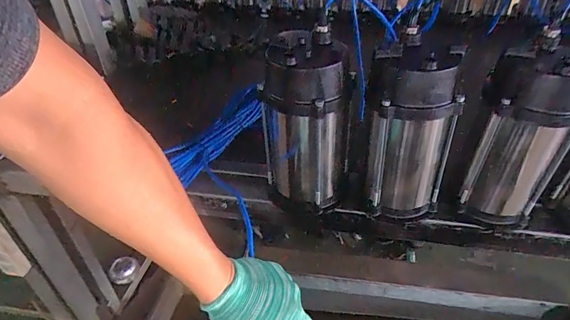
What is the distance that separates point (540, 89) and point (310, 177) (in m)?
0.314

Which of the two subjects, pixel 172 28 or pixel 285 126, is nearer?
pixel 285 126

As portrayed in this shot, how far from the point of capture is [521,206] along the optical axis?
0.544 meters

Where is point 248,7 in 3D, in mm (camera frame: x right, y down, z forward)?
(-128, -534, 1313)

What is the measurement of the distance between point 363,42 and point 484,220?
0.399 metres

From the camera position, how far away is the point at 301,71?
0.455m

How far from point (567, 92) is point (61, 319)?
1.252m

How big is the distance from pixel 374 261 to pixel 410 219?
0.303 ft

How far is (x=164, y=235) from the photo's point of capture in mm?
350

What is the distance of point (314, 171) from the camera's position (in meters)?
0.552

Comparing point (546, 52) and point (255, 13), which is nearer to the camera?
point (546, 52)

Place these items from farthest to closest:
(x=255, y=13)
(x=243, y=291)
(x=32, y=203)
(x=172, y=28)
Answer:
(x=255, y=13), (x=172, y=28), (x=32, y=203), (x=243, y=291)

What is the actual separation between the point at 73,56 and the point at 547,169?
564 millimetres

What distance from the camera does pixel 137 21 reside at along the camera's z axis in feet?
3.556

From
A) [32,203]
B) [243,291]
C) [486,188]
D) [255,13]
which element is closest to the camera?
[243,291]

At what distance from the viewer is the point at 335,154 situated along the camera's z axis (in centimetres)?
57.1

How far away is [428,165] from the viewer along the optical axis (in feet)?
1.760

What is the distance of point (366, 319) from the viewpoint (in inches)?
21.99

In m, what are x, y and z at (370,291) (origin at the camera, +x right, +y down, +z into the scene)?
(0.119, 0.183, 0.515)

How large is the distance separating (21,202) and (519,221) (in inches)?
35.48

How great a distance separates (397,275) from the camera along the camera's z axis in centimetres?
50.4

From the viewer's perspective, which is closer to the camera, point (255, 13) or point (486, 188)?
point (486, 188)

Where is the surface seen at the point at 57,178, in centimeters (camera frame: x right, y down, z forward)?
(-17.7, 1.5, 29.4)
